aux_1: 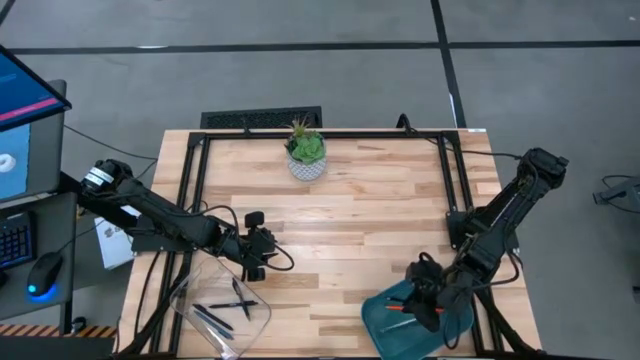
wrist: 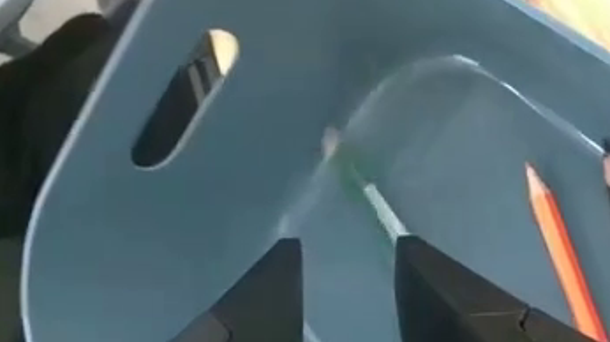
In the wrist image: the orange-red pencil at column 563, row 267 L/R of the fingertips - Right.
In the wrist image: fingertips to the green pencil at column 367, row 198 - 14.8 cm.
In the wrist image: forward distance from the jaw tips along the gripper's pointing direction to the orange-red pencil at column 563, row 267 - 7.7 cm.
